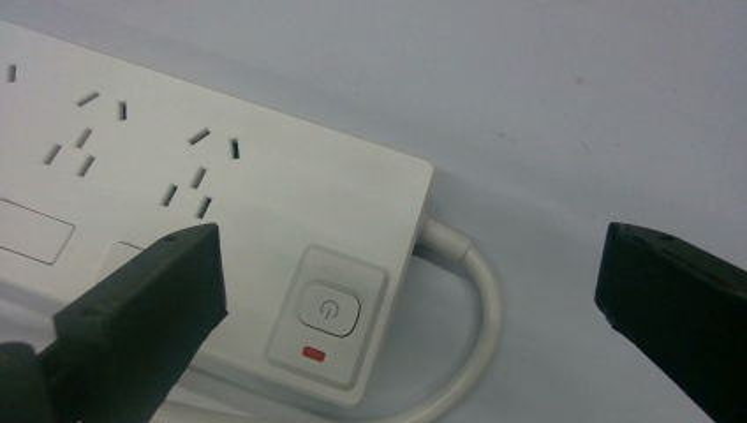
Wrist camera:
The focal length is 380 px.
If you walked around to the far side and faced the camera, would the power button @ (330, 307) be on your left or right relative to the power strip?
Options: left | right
left
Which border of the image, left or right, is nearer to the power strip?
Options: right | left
left
